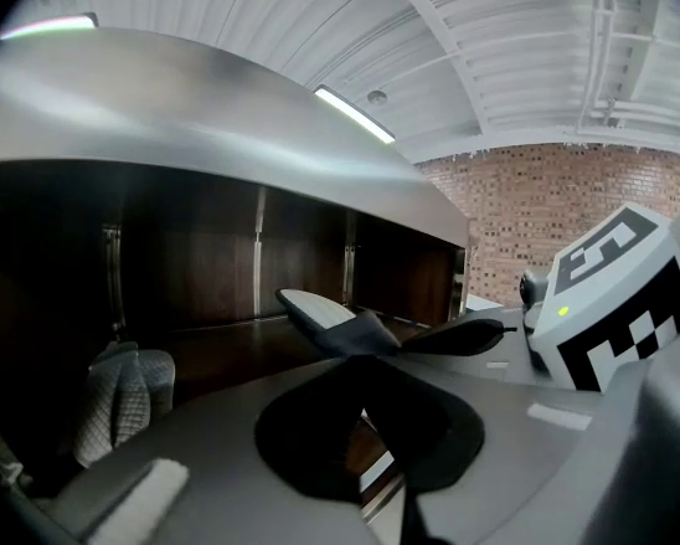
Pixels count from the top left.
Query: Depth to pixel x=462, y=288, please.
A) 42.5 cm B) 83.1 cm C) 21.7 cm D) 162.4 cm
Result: A) 42.5 cm
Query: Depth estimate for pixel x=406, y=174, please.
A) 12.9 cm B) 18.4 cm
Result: B) 18.4 cm
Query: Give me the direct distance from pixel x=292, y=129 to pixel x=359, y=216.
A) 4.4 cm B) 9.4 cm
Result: B) 9.4 cm
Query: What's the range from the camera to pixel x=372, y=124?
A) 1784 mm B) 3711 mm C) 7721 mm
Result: A) 1784 mm
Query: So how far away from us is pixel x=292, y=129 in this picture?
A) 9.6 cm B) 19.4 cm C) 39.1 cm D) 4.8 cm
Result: A) 9.6 cm
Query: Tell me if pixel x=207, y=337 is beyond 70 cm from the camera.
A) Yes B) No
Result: B) No
